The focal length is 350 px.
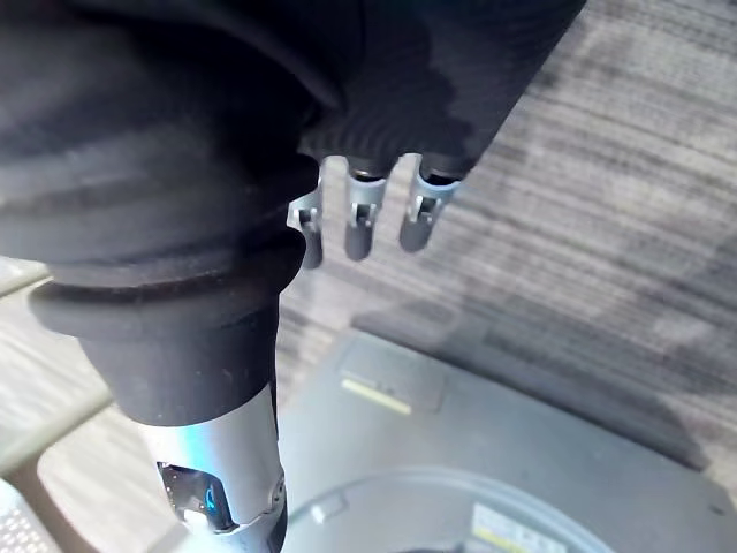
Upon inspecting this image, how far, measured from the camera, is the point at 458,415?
47.6 cm

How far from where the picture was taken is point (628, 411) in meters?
0.495

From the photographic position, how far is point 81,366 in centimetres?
104.3

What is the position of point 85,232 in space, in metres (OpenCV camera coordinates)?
(-0.035, -0.007, 0.045)

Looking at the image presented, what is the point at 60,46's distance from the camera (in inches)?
1.45

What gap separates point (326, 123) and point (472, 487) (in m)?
0.430

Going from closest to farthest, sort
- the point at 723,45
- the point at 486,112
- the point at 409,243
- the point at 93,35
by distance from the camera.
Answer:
the point at 93,35 < the point at 486,112 < the point at 409,243 < the point at 723,45

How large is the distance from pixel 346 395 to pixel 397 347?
0.134 m

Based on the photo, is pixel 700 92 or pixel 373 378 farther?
pixel 373 378

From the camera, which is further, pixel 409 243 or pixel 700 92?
pixel 700 92

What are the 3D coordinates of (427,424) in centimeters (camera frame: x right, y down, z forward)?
(9.1, 17.4, 45.2)

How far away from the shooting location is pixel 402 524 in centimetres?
34.8

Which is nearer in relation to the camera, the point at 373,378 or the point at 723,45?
the point at 723,45

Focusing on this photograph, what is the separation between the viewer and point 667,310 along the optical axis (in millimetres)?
418

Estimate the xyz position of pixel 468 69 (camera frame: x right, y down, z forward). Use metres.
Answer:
(0.021, -0.041, 0.065)

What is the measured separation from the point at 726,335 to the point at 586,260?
183 millimetres

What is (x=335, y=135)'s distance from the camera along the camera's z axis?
0.078 m

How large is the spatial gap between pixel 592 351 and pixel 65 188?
0.568 meters

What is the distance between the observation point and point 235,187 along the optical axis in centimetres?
4.8

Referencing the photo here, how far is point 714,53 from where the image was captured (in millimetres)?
308

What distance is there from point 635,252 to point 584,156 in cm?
13.0

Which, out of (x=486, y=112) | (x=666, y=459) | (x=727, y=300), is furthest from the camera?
(x=666, y=459)

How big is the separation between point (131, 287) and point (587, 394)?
60.3 cm
